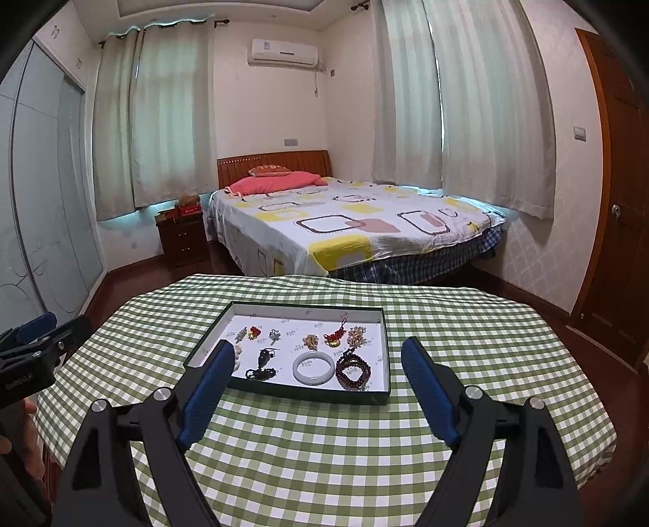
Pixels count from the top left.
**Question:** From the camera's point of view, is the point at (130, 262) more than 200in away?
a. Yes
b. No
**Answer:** b. No

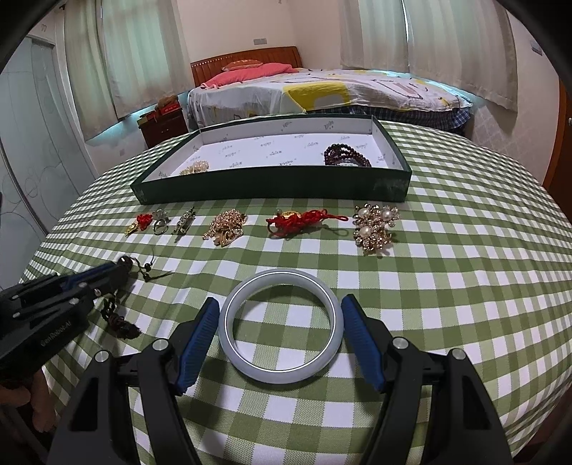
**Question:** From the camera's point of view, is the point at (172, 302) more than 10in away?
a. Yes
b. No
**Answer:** b. No

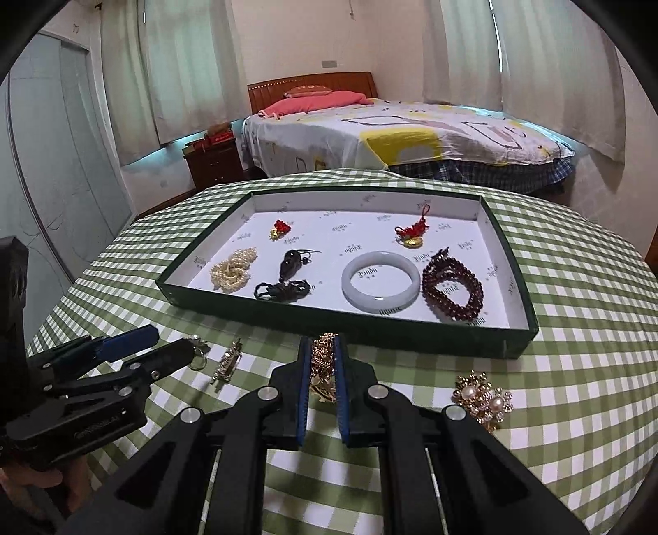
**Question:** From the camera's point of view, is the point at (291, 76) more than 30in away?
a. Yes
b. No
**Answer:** a. Yes

